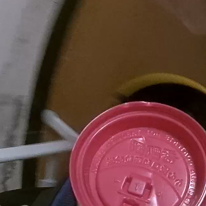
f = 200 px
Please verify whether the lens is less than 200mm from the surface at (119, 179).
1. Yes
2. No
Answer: 1. Yes
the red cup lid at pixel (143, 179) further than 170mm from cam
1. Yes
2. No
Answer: 2. No
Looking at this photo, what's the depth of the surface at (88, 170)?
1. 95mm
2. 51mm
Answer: 1. 95mm
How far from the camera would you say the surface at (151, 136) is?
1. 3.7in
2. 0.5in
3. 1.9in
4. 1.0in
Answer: 1. 3.7in
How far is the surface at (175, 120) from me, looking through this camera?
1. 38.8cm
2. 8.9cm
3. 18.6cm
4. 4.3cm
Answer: 2. 8.9cm
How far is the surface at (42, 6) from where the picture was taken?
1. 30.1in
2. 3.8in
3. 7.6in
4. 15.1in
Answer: 1. 30.1in
